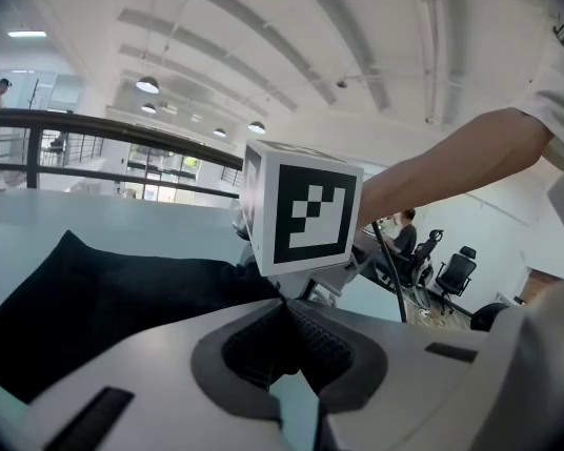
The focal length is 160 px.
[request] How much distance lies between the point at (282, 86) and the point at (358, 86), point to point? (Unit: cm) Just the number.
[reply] 223.2
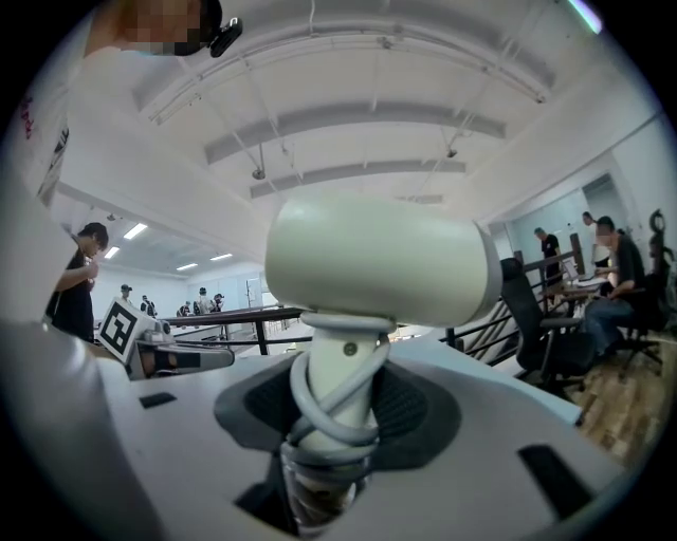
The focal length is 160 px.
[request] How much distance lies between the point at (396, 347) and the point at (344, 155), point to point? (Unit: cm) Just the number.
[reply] 357.0
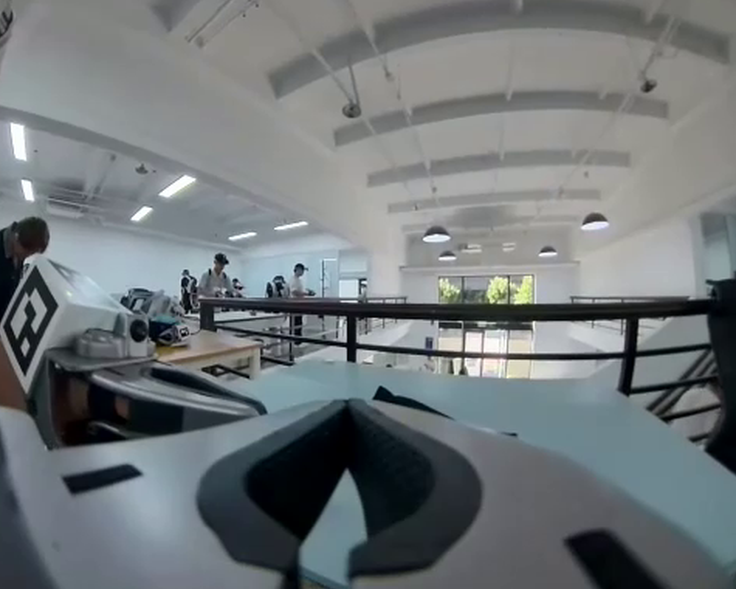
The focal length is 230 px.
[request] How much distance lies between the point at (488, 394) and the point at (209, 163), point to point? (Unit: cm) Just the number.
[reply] 277.9
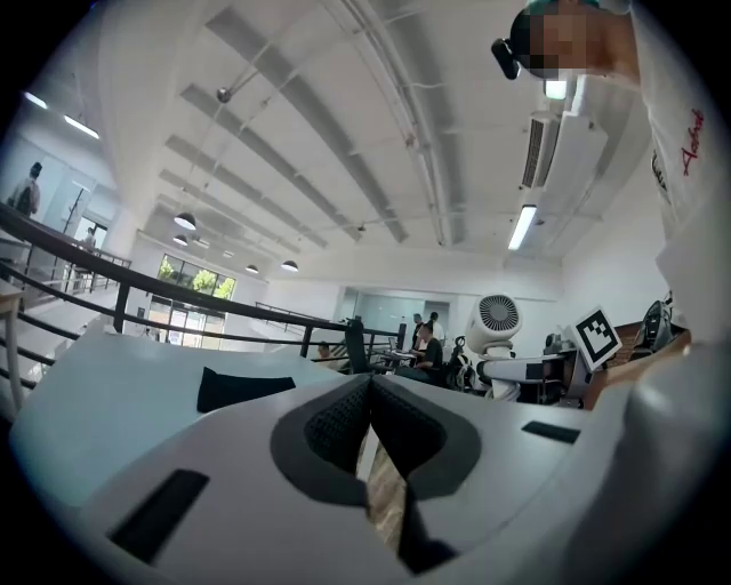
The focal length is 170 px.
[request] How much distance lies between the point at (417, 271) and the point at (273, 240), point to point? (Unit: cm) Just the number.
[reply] 507.9
